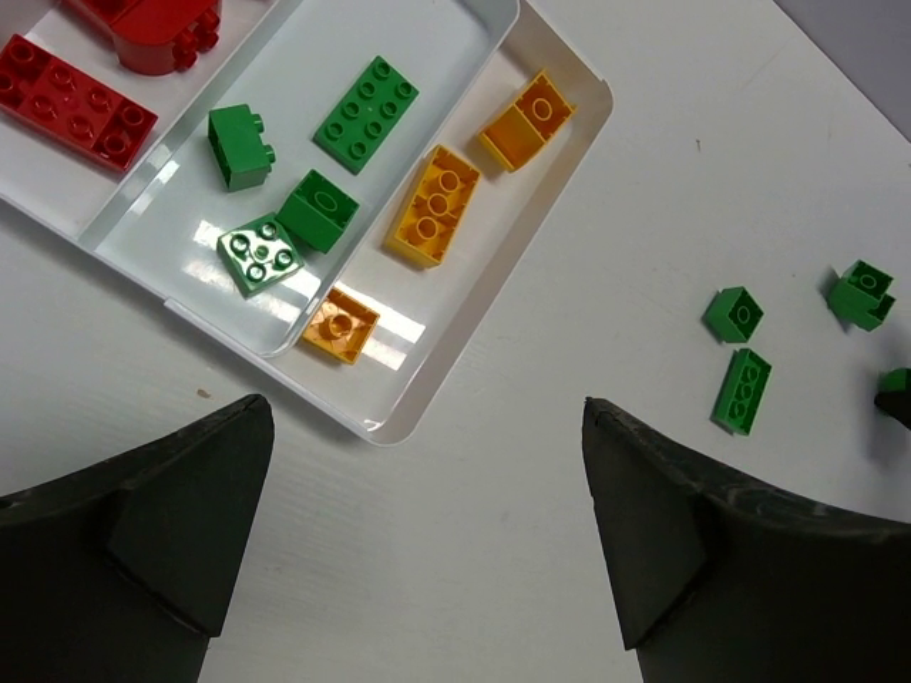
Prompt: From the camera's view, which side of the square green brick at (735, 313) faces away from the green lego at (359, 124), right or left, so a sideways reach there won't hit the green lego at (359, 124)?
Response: right

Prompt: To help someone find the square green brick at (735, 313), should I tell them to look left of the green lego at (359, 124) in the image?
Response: no

